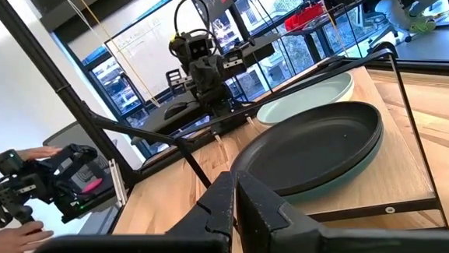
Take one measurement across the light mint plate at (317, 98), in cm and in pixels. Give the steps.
Physical size ≈ 18.5 cm
Edges: (257, 116), (353, 84)
Apparent size = √((353 - 257)² + (116 - 84)²) = 101 px
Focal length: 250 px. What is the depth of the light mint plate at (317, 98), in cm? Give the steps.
Distance from the camera = focal length × physical size / apparent size = 250 × 18.5 / 101 = 45.8 cm
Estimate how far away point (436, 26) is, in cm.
286.7
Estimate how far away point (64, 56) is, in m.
3.536
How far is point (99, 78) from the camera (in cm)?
362.6
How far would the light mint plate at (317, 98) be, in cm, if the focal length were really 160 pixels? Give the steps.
Distance from the camera = focal length × physical size / apparent size = 160 × 18.5 / 101 = 29.3 cm
